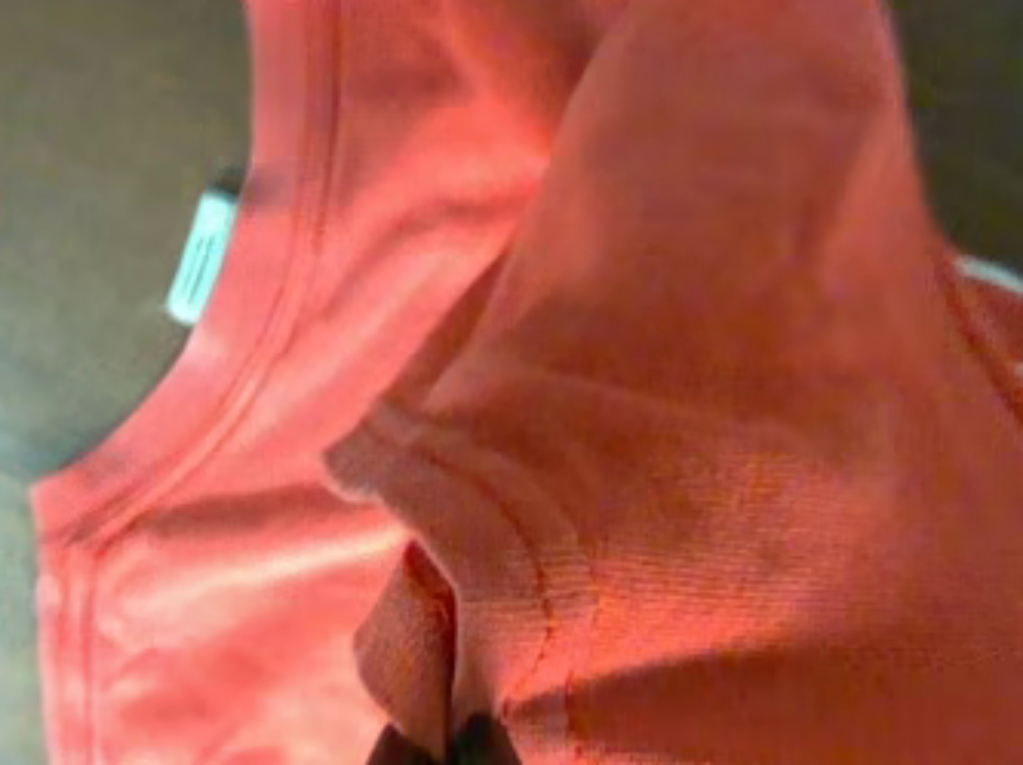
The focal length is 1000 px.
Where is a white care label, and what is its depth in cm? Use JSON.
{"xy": [210, 241], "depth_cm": 26.3}
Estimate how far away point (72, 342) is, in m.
0.27
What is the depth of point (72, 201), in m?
0.26
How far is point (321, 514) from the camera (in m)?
0.28
